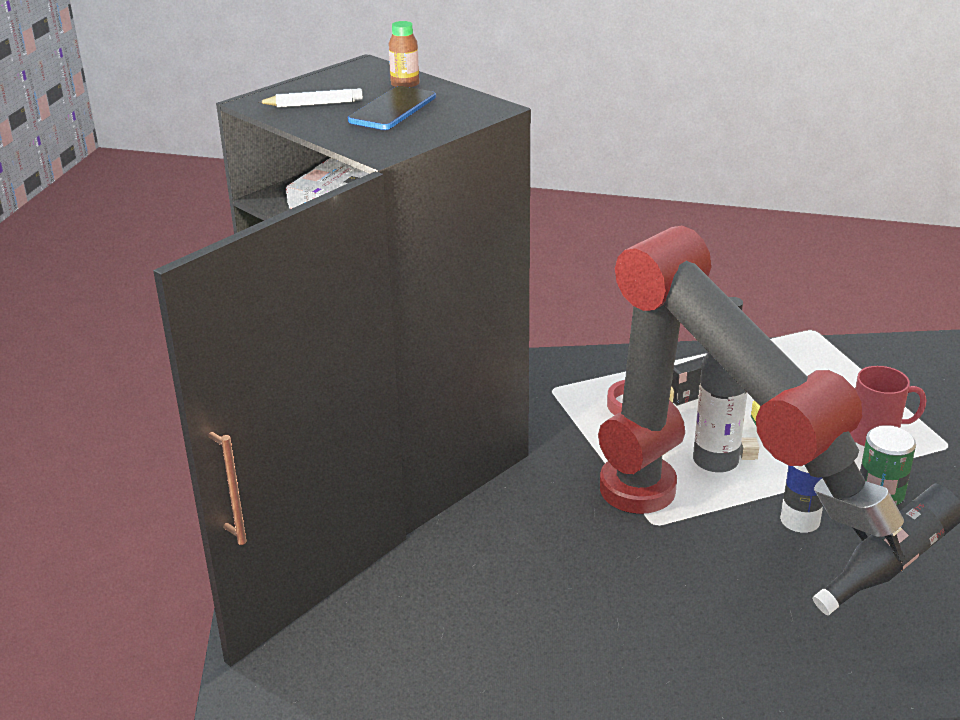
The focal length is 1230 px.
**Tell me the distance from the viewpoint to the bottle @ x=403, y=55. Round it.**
About 1.8m from the camera.

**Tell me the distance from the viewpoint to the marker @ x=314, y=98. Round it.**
About 1.7m from the camera.

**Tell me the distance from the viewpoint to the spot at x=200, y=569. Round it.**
About 2.9m from the camera.

